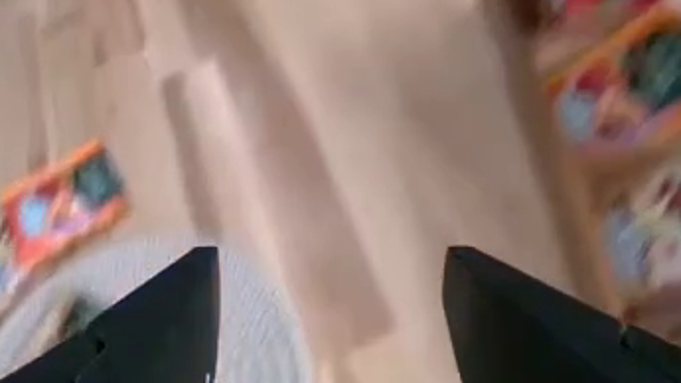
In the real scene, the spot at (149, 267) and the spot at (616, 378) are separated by thirty-three centimetres, point to point.
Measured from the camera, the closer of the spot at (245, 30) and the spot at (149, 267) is the spot at (149, 267).
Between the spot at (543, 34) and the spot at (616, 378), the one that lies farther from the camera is the spot at (543, 34).
